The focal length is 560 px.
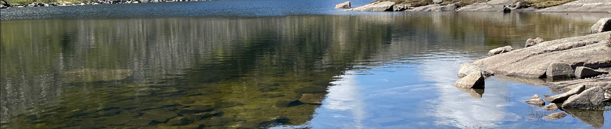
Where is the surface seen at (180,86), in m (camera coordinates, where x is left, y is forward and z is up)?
(6.45, 29.00, -1.12)

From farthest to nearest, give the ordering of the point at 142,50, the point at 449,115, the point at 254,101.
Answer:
the point at 142,50
the point at 254,101
the point at 449,115

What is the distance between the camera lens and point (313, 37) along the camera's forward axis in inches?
2350

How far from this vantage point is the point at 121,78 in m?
32.3

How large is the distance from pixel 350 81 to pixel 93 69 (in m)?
17.5

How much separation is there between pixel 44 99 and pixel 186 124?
9626mm

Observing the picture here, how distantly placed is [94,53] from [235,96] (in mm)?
25285

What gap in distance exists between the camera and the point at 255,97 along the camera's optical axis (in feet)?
84.3

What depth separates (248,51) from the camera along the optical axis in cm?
4691

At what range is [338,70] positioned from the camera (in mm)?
34188

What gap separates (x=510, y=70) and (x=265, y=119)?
570 inches

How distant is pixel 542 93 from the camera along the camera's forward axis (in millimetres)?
24141

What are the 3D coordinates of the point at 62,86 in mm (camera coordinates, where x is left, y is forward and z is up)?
(12897, 29953, -1171)

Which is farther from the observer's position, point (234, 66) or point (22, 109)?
point (234, 66)

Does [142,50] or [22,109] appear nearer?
[22,109]

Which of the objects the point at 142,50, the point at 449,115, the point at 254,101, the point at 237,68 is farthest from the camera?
the point at 142,50

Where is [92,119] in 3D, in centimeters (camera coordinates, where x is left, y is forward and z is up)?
(821, 2170, -211)

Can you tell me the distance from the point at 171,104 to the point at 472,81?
1348 cm

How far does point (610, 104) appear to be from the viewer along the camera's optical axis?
2069 centimetres

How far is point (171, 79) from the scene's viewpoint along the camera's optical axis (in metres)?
31.7

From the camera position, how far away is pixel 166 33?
69250 millimetres

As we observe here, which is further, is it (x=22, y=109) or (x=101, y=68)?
(x=101, y=68)

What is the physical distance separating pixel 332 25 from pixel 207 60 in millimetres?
40587
